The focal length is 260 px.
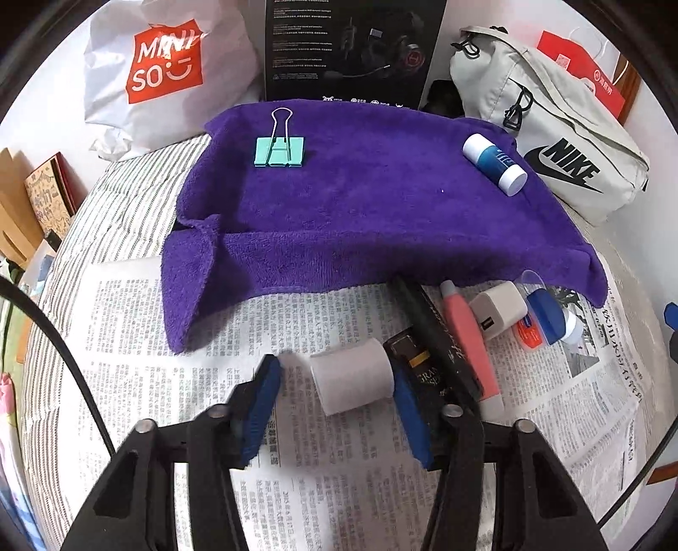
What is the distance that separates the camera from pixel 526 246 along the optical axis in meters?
0.136

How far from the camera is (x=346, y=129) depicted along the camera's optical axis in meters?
0.238

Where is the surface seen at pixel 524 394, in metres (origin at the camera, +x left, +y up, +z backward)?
(-0.121, -0.064, -0.126)

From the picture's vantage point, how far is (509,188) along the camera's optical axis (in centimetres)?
20.8

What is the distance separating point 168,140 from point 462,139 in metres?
0.355

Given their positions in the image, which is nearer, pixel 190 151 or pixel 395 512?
pixel 395 512

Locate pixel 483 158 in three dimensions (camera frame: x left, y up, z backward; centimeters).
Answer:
(-16.1, 14.9, -22.1)

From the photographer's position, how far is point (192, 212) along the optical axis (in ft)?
0.420

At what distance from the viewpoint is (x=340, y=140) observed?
9.14 inches

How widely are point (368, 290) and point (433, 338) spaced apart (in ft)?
0.164

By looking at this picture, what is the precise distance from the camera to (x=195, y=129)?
0.227 metres

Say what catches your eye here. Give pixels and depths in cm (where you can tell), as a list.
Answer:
- grey bag (564, 161)
- black box (428, 335): 12.1 cm
- pink tube (466, 339): 13.1 cm
- white bag (165, 59)
- blue-capped container (545, 318): 11.8 cm
- newspaper (178, 382): 11.5 cm

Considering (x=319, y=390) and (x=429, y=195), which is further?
(x=429, y=195)

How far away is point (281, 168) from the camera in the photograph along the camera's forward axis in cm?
19.9

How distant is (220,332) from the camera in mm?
133

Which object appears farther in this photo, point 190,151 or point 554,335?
point 190,151

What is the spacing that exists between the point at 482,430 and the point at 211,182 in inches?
7.86

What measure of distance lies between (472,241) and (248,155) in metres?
0.197
